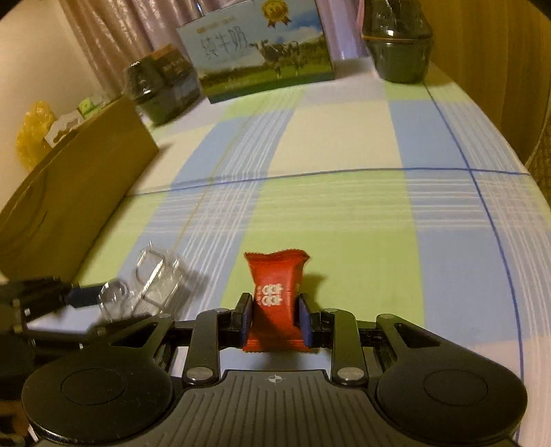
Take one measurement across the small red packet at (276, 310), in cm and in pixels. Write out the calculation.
Actual size ≈ 5.4 cm
Opposite edges: (276, 252), (276, 350)
Size in the image = 350 - 252 = 98 px
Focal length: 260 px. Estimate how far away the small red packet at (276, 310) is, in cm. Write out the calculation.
Depth = focal length · actual size / size in the image = 260 · 5.4 / 98 = 14.3 cm
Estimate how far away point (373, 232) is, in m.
0.193
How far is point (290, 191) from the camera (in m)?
0.250
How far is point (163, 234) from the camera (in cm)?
26.8
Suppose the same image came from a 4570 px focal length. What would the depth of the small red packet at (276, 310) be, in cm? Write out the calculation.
Depth = focal length · actual size / size in the image = 4570 · 5.4 / 98 = 251.8 cm
